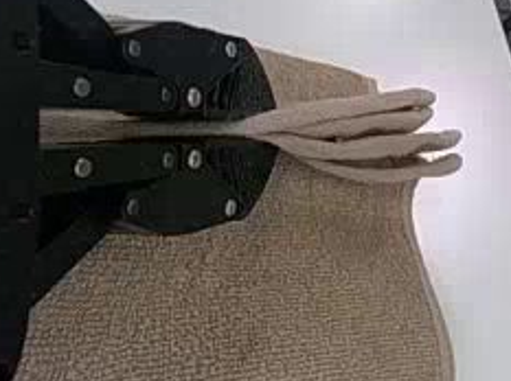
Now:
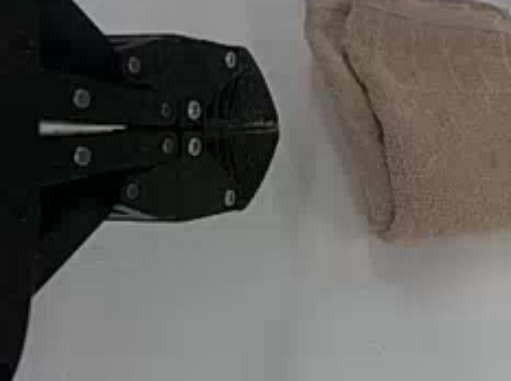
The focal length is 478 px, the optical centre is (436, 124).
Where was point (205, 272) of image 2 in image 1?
out of view
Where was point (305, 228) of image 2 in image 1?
out of view
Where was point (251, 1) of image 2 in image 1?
out of view
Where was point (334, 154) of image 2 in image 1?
out of view
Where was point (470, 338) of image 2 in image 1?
out of view
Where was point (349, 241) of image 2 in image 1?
out of view
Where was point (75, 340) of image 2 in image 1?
out of view
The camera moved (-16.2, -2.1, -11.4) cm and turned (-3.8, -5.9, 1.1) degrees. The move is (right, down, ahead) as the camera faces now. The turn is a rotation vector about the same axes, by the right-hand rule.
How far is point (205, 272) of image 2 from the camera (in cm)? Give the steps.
Same point in image 1: out of view, so can't triangulate
Depth ≈ 22.7 cm
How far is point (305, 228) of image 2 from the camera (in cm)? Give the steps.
Same point in image 1: out of view, so can't triangulate
Depth ≈ 26.3 cm
